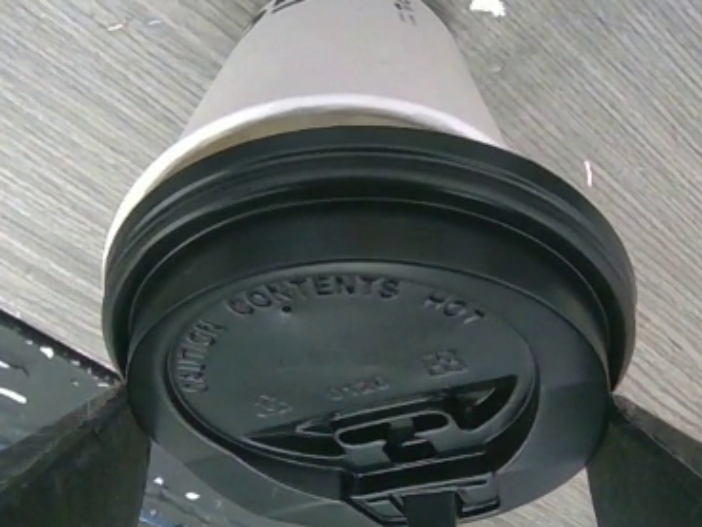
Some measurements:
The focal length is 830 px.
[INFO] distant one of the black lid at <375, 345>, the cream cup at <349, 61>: The cream cup.
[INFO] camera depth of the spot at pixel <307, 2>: 0.20 m.
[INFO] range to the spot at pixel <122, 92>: 0.25 m.
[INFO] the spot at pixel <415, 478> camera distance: 0.14 m.
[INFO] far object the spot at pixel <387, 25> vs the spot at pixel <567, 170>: The spot at pixel <567, 170>.
